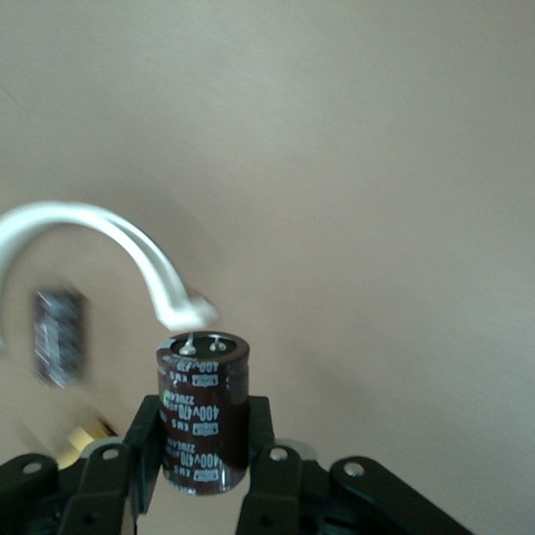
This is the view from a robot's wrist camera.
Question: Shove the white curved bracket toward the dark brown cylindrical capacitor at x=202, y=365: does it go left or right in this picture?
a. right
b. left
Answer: a.

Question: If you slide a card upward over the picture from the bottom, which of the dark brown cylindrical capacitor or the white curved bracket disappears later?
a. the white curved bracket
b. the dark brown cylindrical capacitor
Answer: a.

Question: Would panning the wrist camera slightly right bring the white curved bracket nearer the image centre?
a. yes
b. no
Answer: b.

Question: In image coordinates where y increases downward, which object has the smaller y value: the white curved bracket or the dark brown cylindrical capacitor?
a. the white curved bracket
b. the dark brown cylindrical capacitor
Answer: a.

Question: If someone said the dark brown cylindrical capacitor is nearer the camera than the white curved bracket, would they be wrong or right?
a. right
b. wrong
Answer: a.

